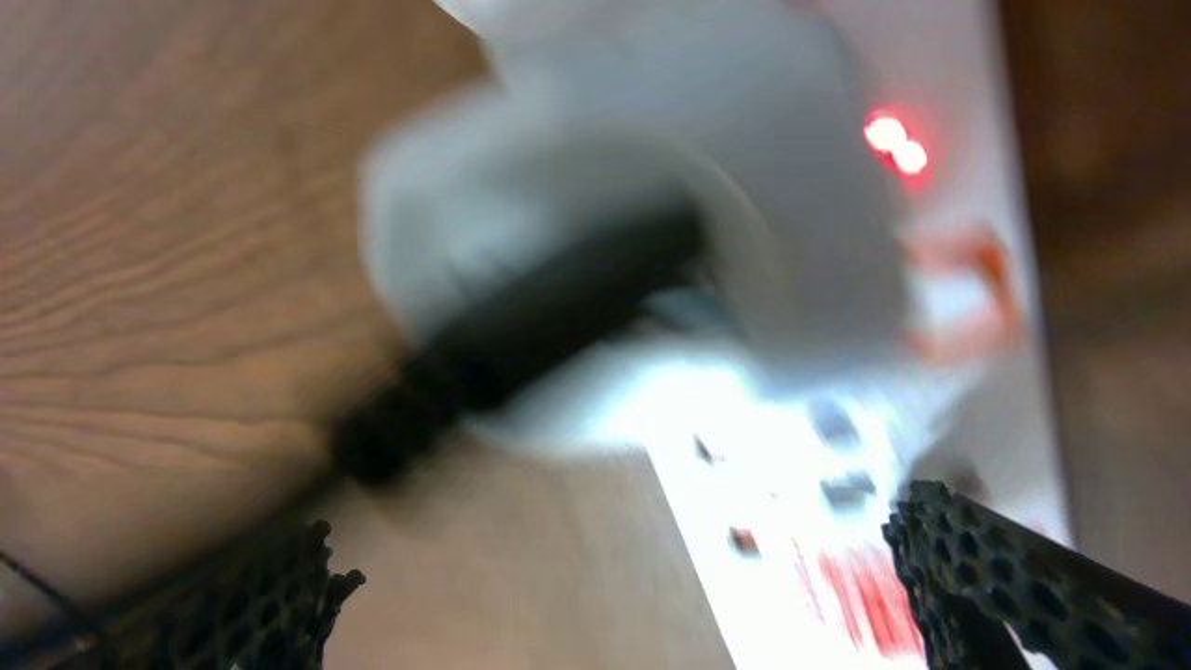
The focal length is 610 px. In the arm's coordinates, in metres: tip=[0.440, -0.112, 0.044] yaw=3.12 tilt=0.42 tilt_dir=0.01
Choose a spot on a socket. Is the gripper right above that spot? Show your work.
Socket: pixel (847, 495)
Where the gripper would land: (652, 446)
Offset right in the picture ≈ 0.036 m
Offset up in the picture ≈ 0.000 m
Picture right, in the arm's axes = (cos(yaw), sin(yaw)) = (cos(3.12), sin(3.12)) = (-1.000, 0.022)
Picture up, in the arm's axes = (-sin(yaw), cos(yaw)) = (-0.022, -1.000)
Move = offset right * picture right + offset up * picture up = 0.036 * (-1.000, 0.022) + 0.000 * (-0.022, -1.000) = (-0.036, 0.001) m
Goal = tip + move = (0.440, -0.112) + (-0.036, 0.001) = (0.404, -0.111) m
Length of the move = sqrt((-0.036)^2 + 0.001^2) = 0.036 m
Lined up (within 0.02 m)? 0.036 >= 0.02, so no
